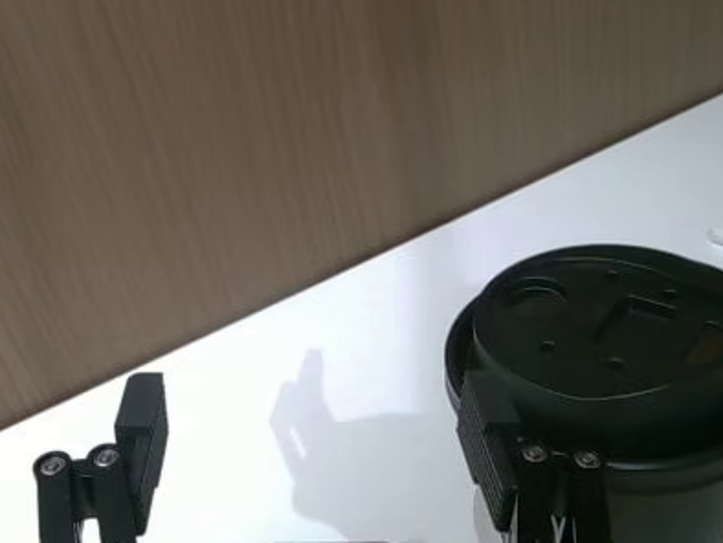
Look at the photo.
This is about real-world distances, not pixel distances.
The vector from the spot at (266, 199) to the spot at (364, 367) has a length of 4 inches.
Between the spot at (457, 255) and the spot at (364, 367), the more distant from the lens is the spot at (457, 255).
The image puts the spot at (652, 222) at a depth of 17 inches.
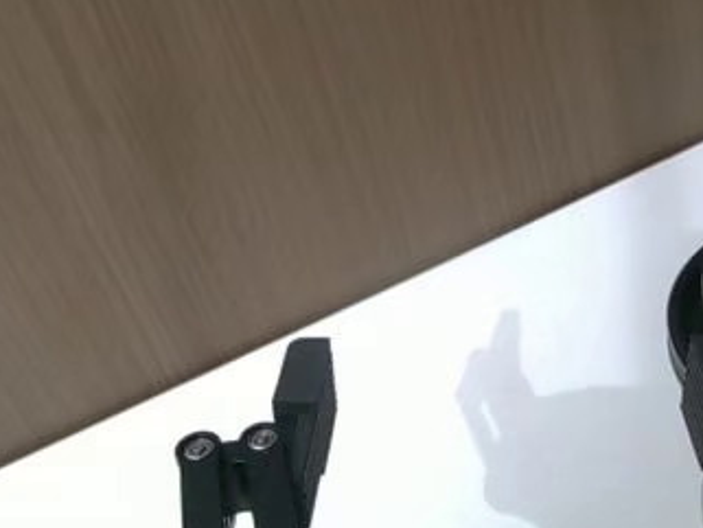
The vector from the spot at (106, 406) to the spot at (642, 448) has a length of 9 inches.
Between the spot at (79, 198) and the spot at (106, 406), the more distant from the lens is the spot at (106, 406).
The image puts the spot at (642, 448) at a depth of 12 inches.
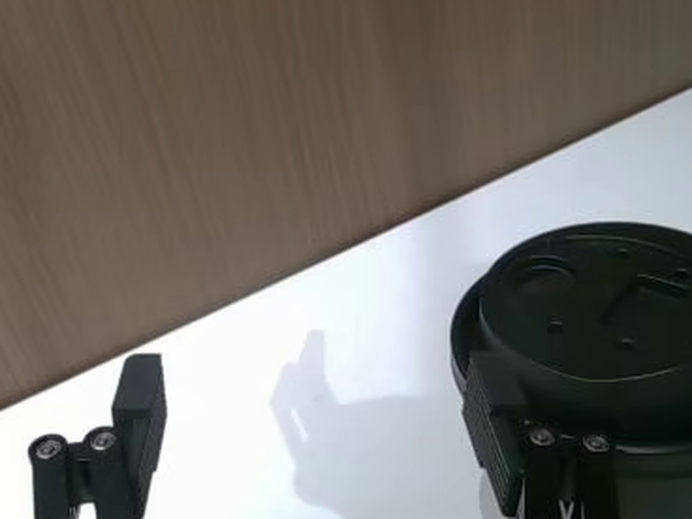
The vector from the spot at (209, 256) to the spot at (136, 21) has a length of 5 inches.
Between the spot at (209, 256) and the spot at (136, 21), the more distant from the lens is the spot at (209, 256).
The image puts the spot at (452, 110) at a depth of 17 inches.
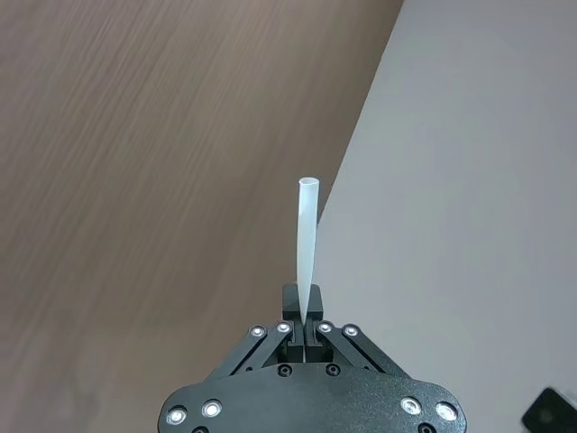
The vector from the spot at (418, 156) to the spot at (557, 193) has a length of 10 inches.
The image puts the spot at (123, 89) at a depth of 11 inches.
